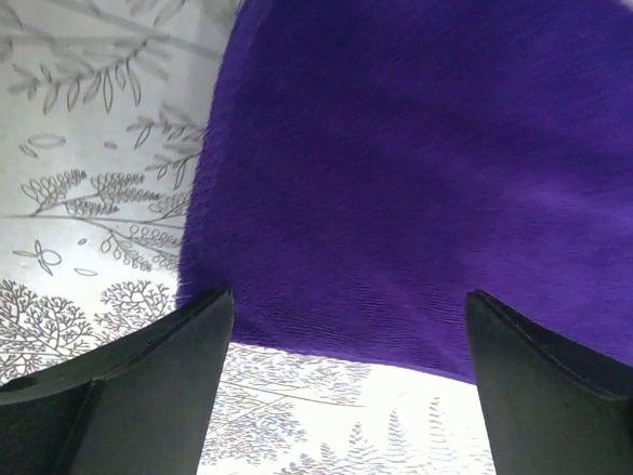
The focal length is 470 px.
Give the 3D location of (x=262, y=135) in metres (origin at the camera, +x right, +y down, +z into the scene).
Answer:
(-0.015, -0.029, 0.134)

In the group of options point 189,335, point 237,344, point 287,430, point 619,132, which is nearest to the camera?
point 189,335

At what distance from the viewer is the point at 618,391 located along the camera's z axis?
0.07 meters

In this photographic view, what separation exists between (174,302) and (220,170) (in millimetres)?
53

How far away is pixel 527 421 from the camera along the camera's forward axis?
0.09 metres

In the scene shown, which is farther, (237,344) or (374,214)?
(237,344)

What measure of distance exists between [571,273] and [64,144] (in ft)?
0.57

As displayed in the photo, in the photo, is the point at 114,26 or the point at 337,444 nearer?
the point at 114,26

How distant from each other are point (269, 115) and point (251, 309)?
70mm

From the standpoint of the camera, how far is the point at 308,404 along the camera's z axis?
199mm

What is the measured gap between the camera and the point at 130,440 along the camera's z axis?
8.5 centimetres

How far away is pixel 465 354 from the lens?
0.607 feet

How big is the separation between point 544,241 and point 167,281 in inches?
5.16

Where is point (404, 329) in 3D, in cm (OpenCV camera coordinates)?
(3.4, 3.5, 17.5)

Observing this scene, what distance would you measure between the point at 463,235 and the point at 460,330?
4.4 cm

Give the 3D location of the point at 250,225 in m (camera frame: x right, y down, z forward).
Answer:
(-0.020, -0.004, 0.149)

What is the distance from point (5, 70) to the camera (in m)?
0.12

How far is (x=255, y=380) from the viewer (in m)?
0.19

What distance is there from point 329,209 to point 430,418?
0.12m

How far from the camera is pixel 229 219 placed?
0.15 meters

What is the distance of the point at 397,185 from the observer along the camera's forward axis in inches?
5.66

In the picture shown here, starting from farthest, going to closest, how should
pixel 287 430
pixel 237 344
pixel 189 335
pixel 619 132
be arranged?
pixel 287 430 → pixel 237 344 → pixel 619 132 → pixel 189 335

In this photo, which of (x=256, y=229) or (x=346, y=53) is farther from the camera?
(x=256, y=229)
